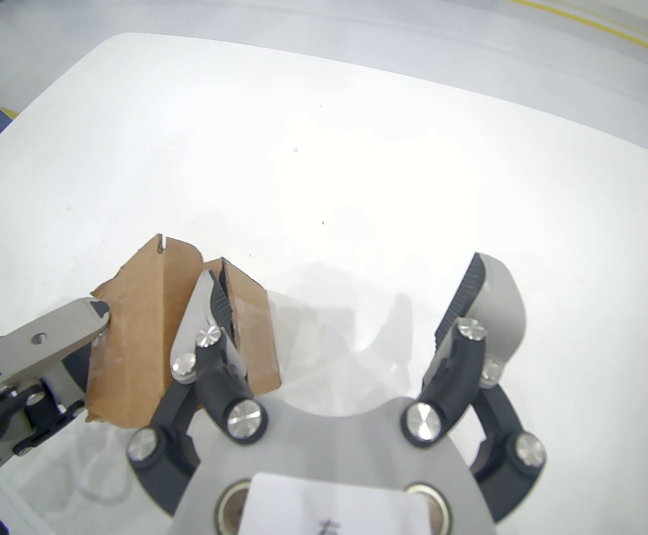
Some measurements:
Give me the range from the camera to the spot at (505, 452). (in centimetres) The spot at (505, 452) sits 6.3 centimetres from the camera.
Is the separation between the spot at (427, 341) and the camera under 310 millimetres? yes
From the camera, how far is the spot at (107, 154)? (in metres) The spot at (107, 154) has a depth from the camera of 0.295 metres.
